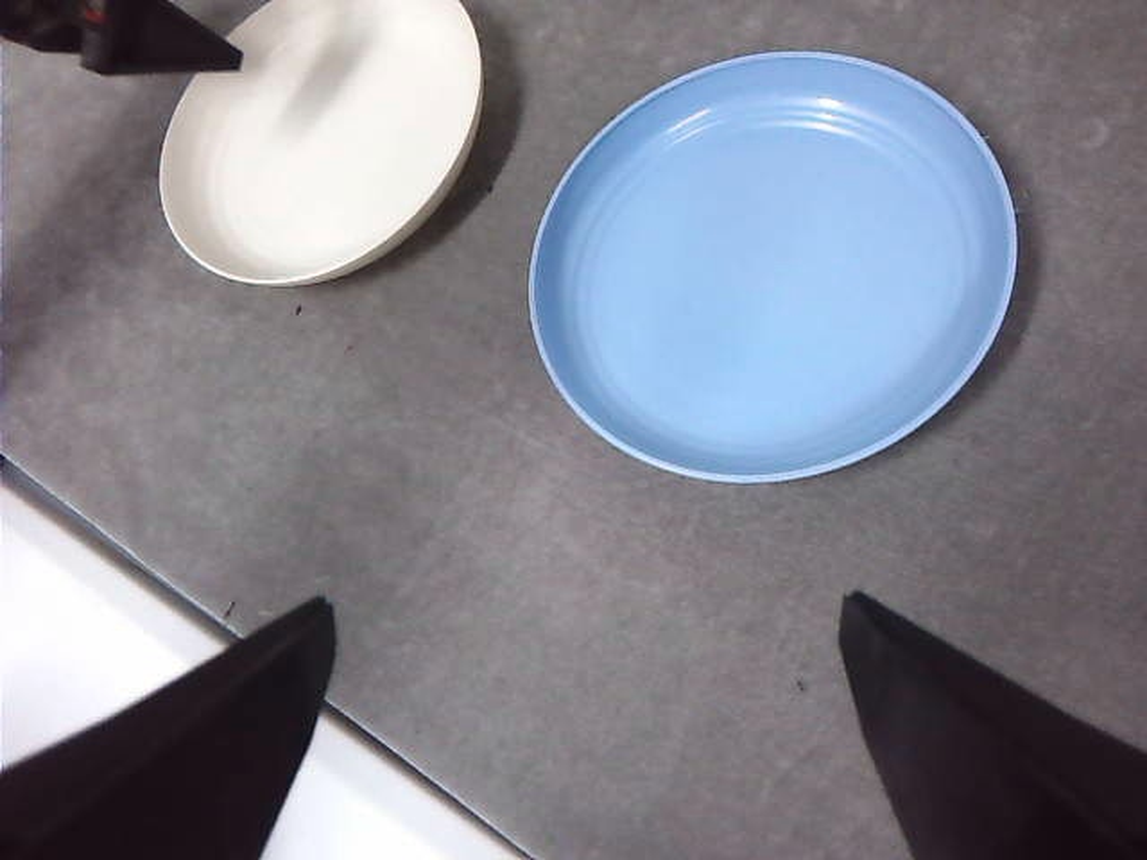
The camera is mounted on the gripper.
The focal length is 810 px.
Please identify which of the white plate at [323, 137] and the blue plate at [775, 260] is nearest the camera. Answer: The blue plate.
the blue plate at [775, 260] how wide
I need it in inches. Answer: 7.8 in.
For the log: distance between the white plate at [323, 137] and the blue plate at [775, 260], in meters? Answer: 0.269 m.
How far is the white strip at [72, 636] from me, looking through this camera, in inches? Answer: 16.1 in.
